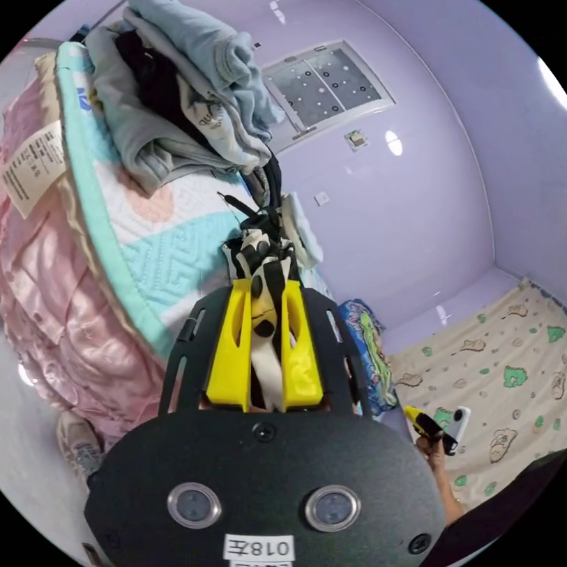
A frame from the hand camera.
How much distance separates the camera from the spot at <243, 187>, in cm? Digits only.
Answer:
73.9
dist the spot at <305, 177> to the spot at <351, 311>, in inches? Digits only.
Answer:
74.8
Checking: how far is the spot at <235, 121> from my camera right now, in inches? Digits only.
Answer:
10.7
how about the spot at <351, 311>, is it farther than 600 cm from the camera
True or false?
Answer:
False
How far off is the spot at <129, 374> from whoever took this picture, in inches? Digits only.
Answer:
8.2
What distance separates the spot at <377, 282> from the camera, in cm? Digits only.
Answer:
282.9
